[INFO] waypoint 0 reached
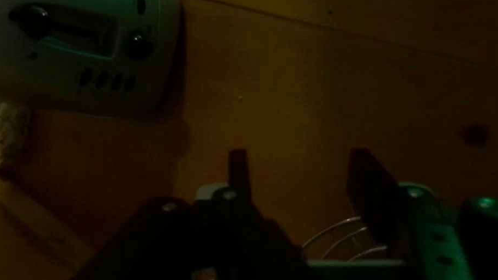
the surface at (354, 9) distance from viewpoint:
12 inches
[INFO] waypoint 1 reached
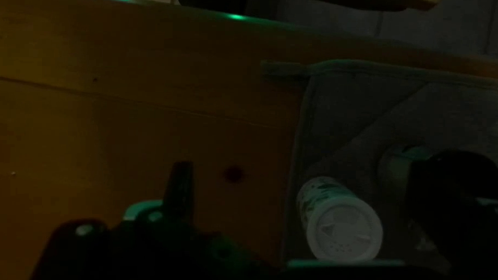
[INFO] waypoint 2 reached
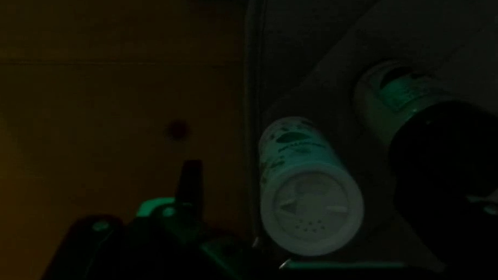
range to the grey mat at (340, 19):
9 inches
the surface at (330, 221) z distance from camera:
7 inches
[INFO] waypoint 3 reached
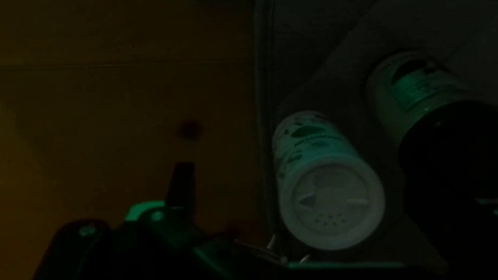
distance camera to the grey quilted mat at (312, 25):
9 inches
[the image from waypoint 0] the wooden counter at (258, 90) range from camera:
14 inches
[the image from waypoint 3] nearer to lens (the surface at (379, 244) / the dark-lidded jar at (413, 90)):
the dark-lidded jar at (413, 90)
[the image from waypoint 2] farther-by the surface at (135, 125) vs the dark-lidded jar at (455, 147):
3 inches
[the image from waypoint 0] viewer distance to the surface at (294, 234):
14 inches
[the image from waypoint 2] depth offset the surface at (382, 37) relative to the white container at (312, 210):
3 inches
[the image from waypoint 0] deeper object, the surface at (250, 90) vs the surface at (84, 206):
the surface at (84, 206)
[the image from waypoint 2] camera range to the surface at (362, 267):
4 inches
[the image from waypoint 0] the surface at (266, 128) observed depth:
14 inches
